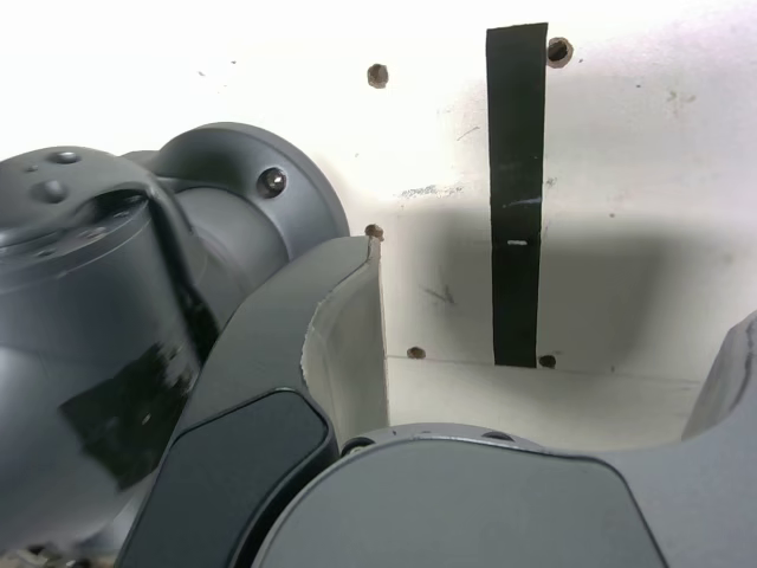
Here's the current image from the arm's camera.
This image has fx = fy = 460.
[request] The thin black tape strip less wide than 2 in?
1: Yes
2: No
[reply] 1: Yes
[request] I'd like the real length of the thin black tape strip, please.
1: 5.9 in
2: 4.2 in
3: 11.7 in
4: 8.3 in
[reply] 1: 5.9 in
